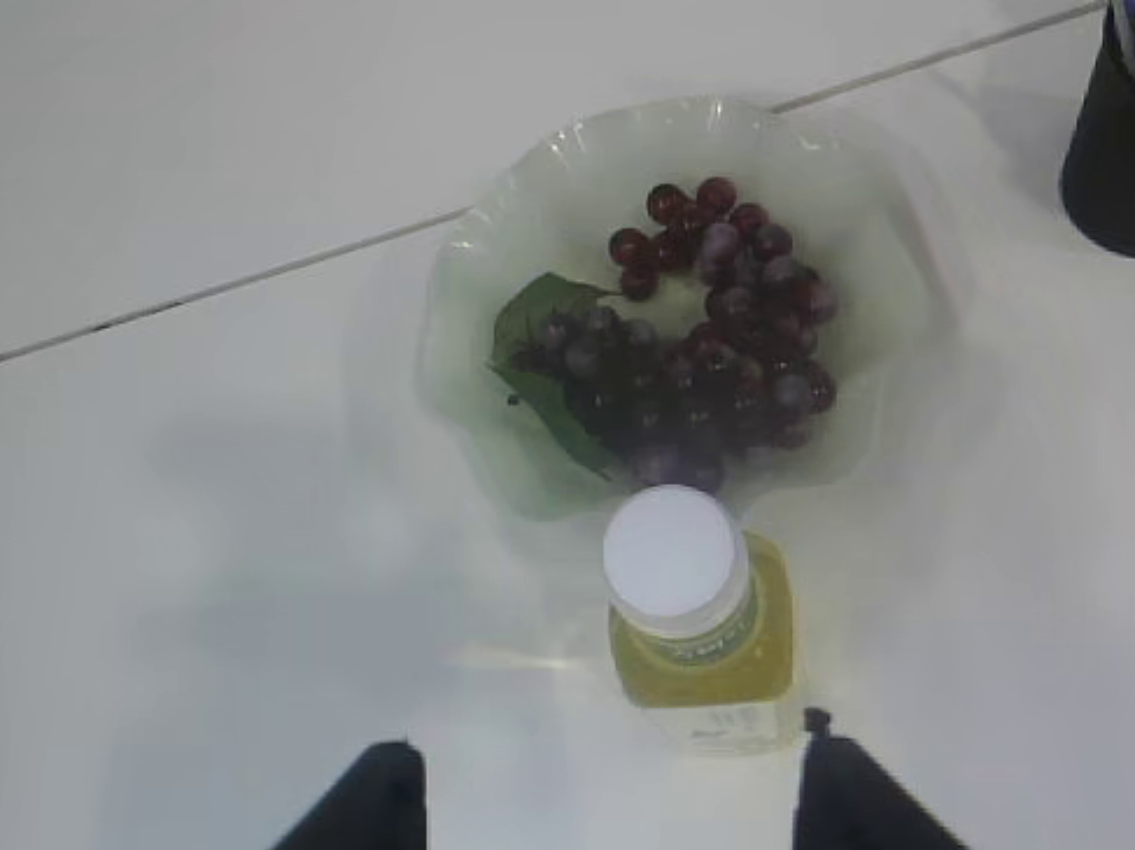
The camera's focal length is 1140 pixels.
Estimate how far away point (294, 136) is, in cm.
65.9
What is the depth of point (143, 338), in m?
0.632
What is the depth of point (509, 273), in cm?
54.9
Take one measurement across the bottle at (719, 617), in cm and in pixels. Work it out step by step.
Real span ≈ 5.9 cm
Edges: (608, 625), (790, 613)
Span in pixels = √((790 - 608)² + (625 - 613)²) = 182 px
